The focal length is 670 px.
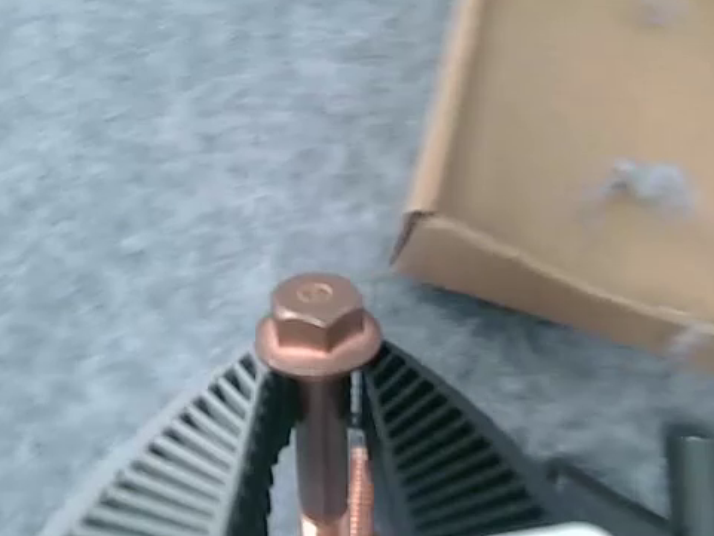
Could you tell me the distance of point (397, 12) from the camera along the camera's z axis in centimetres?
25.6

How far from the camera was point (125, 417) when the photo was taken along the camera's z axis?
0.633 feet

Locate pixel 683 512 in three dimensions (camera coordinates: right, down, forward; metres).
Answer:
(0.092, 0.069, 0.185)

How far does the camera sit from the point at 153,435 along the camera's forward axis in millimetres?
95

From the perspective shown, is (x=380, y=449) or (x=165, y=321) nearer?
(x=380, y=449)

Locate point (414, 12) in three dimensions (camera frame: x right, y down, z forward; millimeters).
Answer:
(22, -98, 257)

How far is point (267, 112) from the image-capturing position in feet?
0.769

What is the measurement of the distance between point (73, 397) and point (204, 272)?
5.2cm

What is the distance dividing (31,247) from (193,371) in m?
0.067

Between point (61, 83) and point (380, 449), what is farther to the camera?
point (61, 83)

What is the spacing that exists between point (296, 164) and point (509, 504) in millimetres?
160

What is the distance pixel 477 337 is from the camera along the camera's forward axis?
0.700ft

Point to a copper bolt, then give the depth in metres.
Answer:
(322, 434), 0.120 metres

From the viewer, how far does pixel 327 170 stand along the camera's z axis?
0.745ft

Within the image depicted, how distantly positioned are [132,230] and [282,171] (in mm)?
52

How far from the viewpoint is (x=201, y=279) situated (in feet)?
0.685

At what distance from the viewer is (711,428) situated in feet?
0.671
